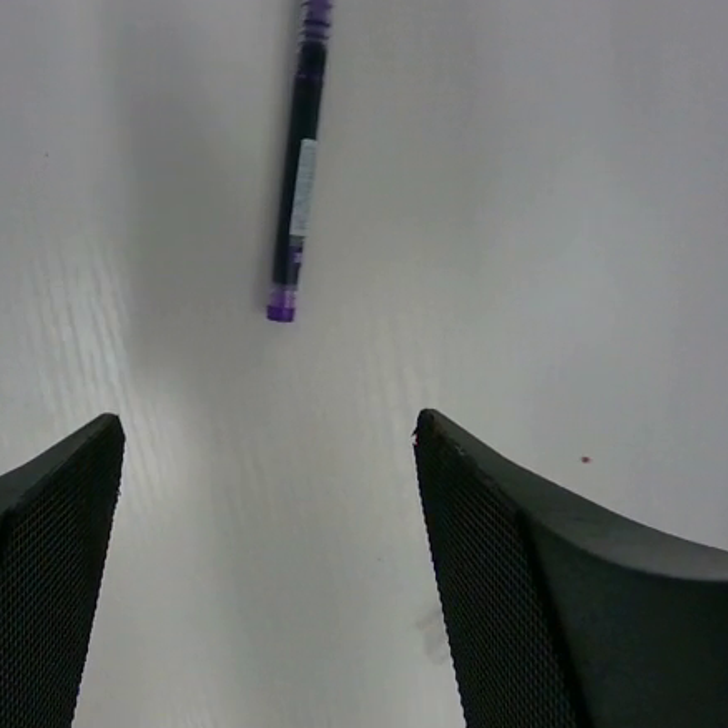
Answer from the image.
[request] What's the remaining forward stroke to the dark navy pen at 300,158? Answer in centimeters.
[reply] About 9.3 cm.
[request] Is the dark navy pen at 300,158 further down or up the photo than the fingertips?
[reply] Up.
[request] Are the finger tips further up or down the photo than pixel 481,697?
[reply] Up.
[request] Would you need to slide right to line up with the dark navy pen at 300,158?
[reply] Yep.
